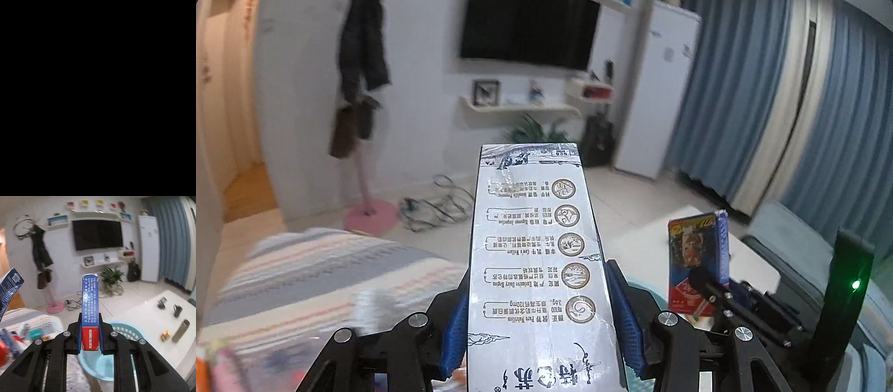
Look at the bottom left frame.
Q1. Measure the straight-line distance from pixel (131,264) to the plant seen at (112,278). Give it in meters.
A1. 0.86 m.

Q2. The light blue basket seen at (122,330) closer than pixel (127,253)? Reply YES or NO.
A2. YES.

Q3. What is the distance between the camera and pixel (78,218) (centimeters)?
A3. 129 cm.

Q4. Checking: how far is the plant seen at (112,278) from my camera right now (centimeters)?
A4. 169 cm.

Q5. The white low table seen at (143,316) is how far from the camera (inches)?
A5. 29 in.

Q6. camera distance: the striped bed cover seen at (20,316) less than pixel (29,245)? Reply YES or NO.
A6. YES.

